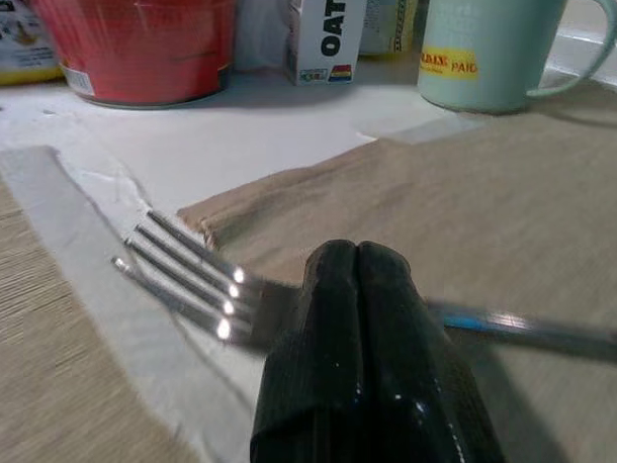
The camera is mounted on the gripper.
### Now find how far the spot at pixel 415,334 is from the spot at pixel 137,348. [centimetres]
approximately 7.9 cm

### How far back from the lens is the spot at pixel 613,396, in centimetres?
approximately 10.0 cm

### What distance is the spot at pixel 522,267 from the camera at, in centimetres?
approximately 14.1 cm

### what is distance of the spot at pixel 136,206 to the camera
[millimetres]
approximately 165 mm

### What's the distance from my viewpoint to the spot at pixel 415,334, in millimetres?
approximately 65 mm

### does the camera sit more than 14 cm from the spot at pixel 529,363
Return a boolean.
false

